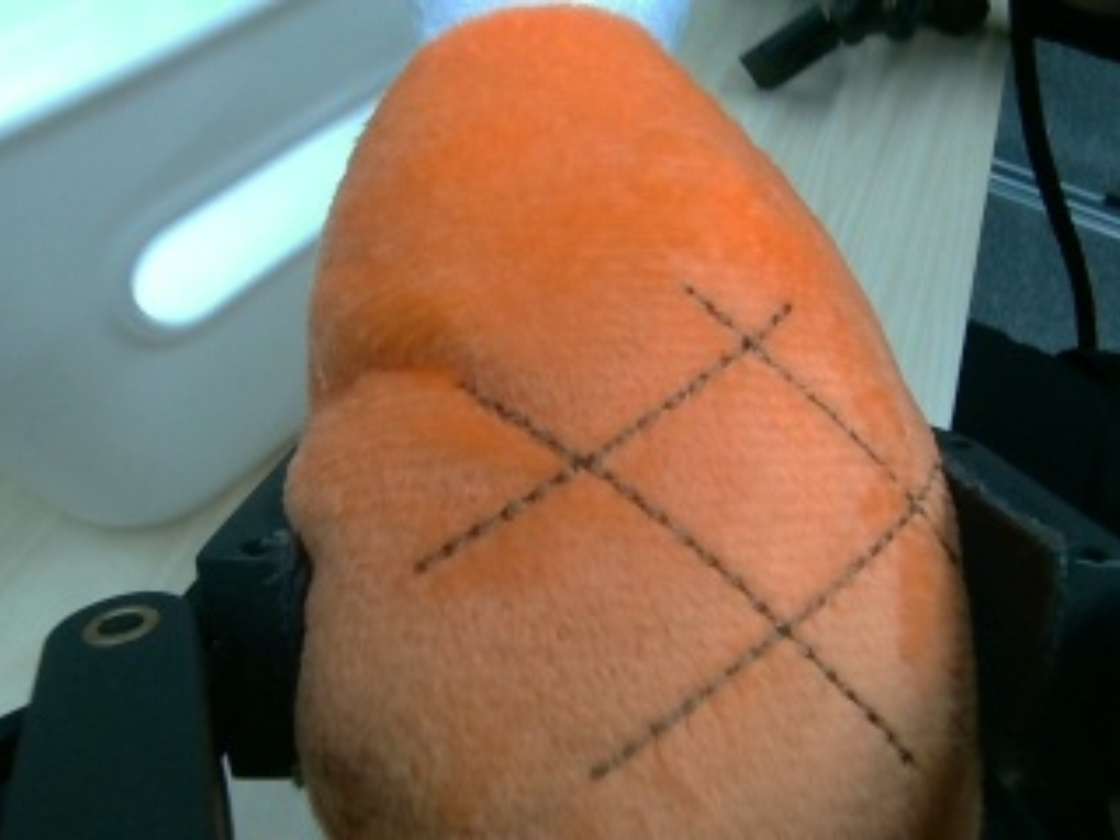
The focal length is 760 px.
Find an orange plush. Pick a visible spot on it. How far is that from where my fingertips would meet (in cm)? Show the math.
Where the fingertips would meet: pixel (632, 463), depth ≈ 11.2 cm
Orange plush: pixel (617, 502), depth ≈ 6.3 cm
Ahead = object depth − fingertip depth = 6.3 − 11.2 = -4.9 cm
Right of the fingertips ≈ -0.6 cm
Down from the fingertips ≈ 0.0 cm
Distance = √(ahead² + right² + down²) = √((-4.9)² + (-0.6)² + 0.0²) = 4.9 cm
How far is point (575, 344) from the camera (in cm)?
6.7
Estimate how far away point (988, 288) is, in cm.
121.0
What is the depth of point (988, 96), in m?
0.381
